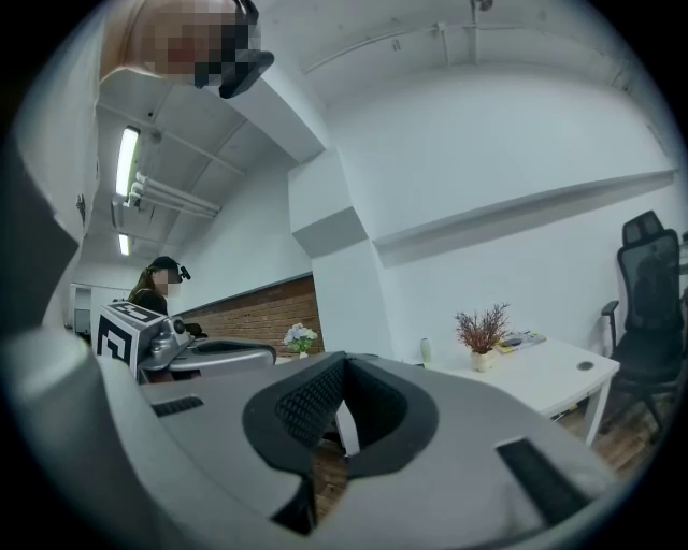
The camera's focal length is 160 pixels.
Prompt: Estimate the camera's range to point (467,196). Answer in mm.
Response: 655 mm.

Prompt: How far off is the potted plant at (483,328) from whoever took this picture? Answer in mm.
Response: 504 mm.

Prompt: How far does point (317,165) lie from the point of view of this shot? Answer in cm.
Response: 88.0 cm.

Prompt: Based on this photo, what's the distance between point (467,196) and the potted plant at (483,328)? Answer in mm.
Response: 627 mm.

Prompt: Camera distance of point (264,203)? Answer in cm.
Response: 140.8 cm.

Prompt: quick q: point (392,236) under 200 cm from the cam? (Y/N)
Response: Y.

